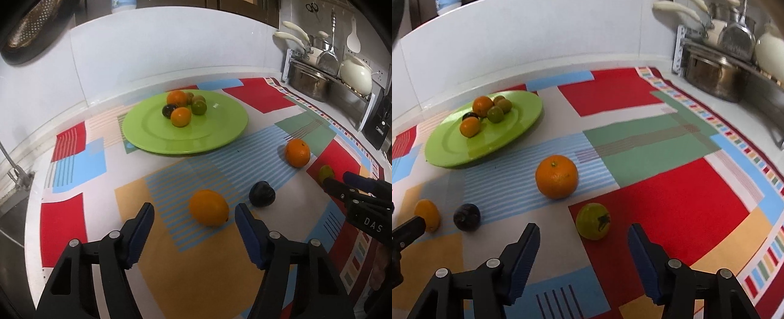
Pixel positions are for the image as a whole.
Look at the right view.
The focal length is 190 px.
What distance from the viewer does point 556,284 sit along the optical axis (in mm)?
117

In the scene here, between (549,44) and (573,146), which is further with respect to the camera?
(549,44)

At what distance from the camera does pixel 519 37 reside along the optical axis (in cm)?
33.0

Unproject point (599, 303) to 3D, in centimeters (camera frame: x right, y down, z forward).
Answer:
(0.9, 10.4, 10.6)

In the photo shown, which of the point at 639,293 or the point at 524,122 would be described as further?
the point at 524,122

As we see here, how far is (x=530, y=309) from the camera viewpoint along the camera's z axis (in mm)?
101

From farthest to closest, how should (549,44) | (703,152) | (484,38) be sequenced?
(549,44)
(484,38)
(703,152)

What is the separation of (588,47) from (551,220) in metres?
0.417

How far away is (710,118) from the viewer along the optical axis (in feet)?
0.998

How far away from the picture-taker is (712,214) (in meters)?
0.157

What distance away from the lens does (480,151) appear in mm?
218

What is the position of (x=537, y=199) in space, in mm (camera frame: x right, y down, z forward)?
(-51, 39, 178)

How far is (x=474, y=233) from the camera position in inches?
5.76

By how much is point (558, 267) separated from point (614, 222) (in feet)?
0.205

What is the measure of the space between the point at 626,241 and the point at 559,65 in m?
0.404

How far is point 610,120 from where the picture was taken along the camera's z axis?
0.927 feet

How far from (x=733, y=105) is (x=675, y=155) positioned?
36.0 centimetres
